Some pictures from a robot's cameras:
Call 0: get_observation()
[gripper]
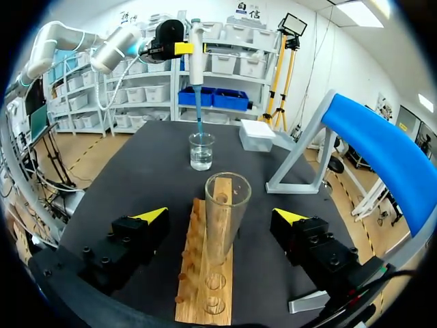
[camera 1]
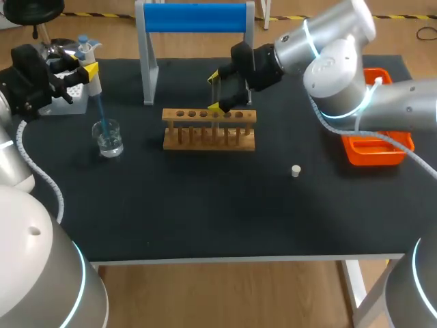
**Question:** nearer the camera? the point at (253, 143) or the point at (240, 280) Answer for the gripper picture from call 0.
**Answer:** point at (240, 280)

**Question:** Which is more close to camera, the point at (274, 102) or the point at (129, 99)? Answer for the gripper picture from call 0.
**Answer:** point at (129, 99)

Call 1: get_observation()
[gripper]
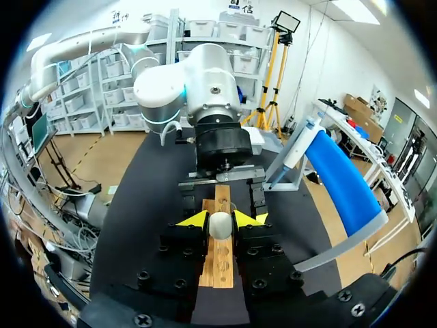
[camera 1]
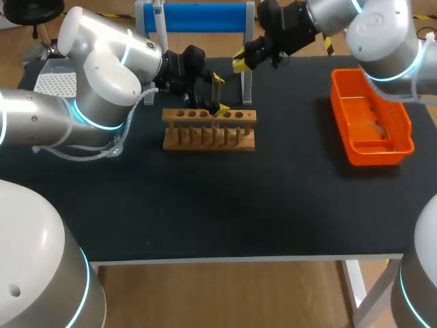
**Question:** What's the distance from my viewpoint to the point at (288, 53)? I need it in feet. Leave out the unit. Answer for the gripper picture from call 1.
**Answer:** 5.4

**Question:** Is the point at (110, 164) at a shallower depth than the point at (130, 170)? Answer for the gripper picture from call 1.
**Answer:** No

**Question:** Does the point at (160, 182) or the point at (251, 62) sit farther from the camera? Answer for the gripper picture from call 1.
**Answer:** point at (251, 62)

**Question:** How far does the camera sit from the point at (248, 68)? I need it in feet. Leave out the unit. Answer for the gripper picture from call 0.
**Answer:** 4.5

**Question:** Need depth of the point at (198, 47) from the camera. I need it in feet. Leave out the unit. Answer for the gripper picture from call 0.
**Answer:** 0.7

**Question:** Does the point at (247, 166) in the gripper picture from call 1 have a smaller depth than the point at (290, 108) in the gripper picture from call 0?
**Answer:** Yes

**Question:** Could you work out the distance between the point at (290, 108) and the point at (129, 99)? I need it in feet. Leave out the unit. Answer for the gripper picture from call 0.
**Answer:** 8.3

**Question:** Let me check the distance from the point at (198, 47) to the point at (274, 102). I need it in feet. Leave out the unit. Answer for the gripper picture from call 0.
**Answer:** 7.2

